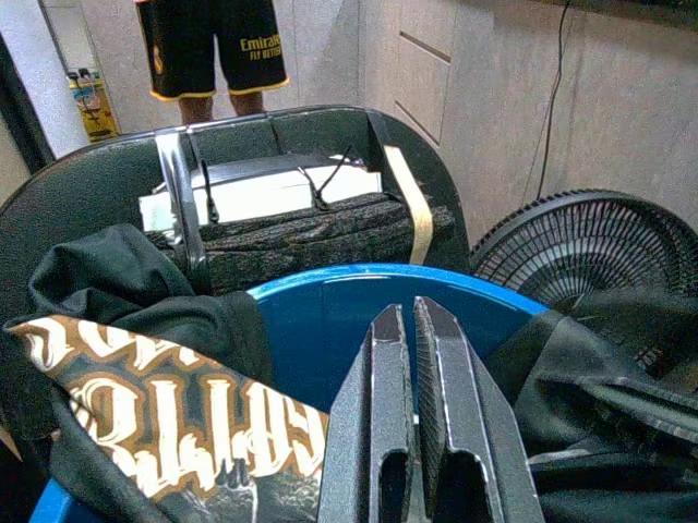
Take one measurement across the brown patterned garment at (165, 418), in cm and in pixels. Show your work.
True span ≈ 7.1 cm
Edges: (135, 482), (197, 353)
Apparent span = √((197 − 135)² + (482 − 353)²) = 143 px
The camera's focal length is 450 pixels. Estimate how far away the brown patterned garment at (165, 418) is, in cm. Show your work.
Depth = focal length × true span / apparent span = 450 × 7.1 / 143 = 22.3 cm
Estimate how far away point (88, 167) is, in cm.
32.0
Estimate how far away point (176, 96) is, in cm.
104.5
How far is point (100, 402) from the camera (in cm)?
21.1
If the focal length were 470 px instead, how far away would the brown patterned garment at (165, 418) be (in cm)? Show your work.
Depth = focal length × true span / apparent span = 470 × 7.1 / 143 = 23.3 cm
